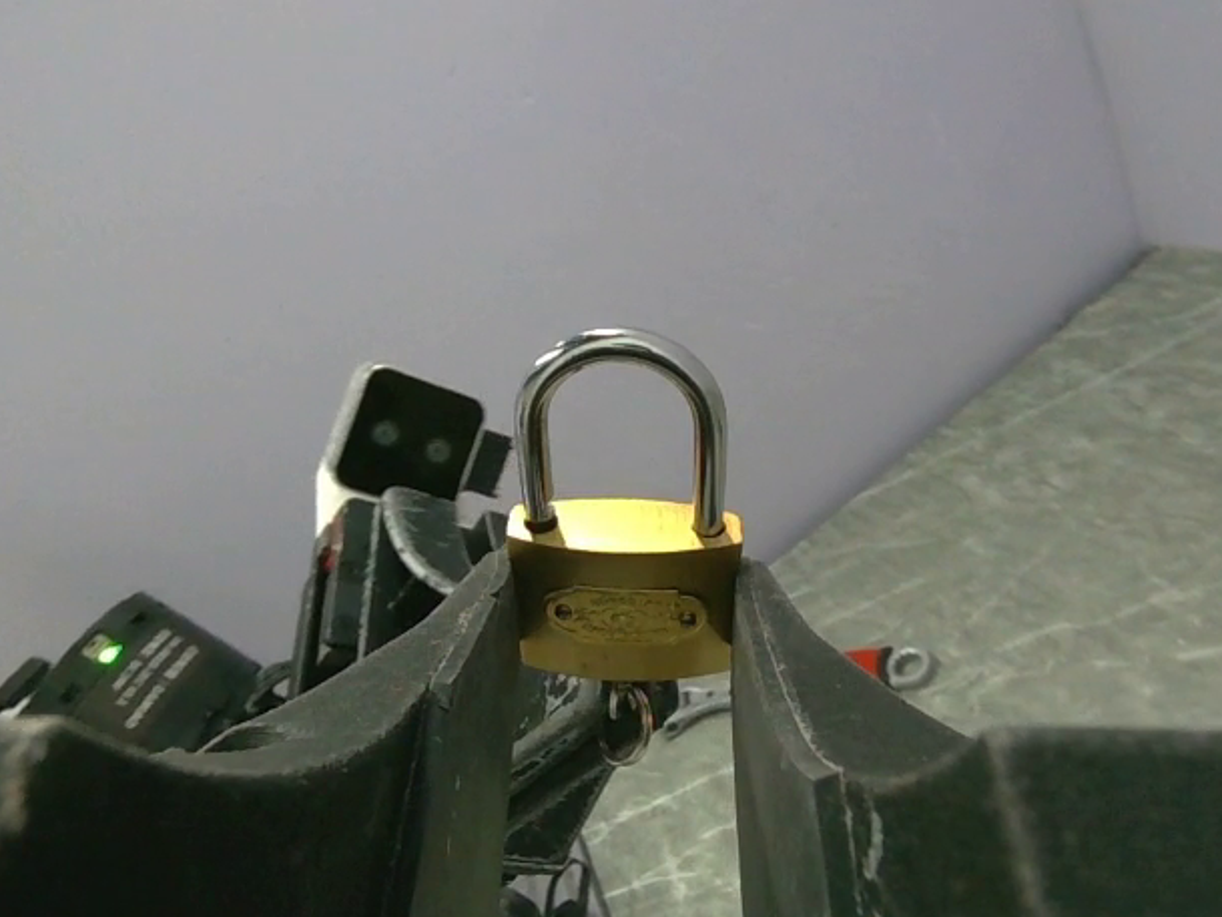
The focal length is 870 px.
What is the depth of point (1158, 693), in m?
0.475
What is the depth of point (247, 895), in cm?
5.2
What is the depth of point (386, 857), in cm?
6.8
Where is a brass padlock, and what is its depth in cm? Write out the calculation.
Location: (627, 562)
Edge pixels: (625, 330), (625, 681)
Apparent size = 681 - 330 = 351 px
Physical size ≈ 5.6 cm
Depth = focal length * physical size / apparent size = 870 * 5.6 / 351 = 13.9 cm
